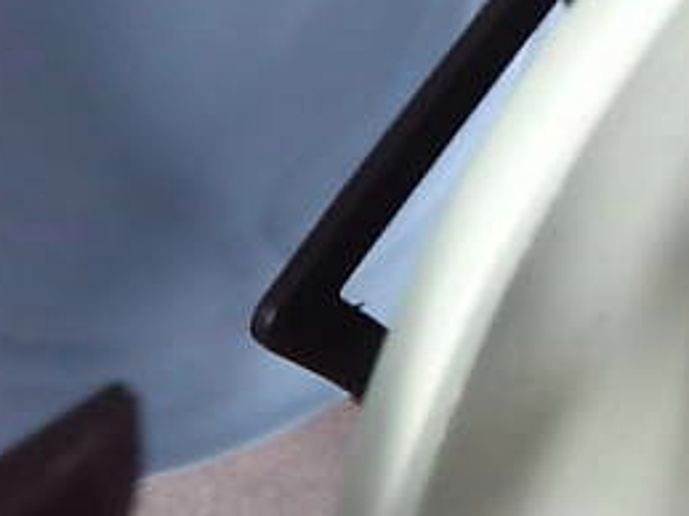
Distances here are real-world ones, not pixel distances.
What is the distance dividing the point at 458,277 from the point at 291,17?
15.6 centimetres

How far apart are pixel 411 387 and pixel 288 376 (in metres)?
0.167

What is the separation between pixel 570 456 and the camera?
130mm

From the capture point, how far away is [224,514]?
29.9cm

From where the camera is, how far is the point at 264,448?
299 millimetres

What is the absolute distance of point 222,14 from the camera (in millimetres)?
232

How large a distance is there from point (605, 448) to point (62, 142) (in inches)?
4.99

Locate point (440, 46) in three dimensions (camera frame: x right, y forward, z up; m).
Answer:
(0.020, 0.245, 0.044)

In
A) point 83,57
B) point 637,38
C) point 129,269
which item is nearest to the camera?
point 637,38

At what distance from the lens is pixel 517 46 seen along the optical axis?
23.0 centimetres

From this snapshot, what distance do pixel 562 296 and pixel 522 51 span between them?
14.2cm

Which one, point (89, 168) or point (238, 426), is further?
point (238, 426)

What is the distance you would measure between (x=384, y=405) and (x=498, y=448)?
23 mm

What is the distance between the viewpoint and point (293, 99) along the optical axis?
248 mm

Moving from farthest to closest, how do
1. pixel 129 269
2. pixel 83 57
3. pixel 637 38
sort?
pixel 129 269, pixel 83 57, pixel 637 38

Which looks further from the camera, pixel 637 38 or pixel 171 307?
pixel 171 307

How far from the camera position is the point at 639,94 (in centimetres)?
10.7

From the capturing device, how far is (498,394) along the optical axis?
0.112 metres

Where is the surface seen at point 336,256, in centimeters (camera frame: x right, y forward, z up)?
(-0.1, 22.7, 0.0)

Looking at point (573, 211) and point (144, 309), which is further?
point (144, 309)

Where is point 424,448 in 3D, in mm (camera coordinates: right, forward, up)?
(6, 97, -15)

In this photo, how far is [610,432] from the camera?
0.135m
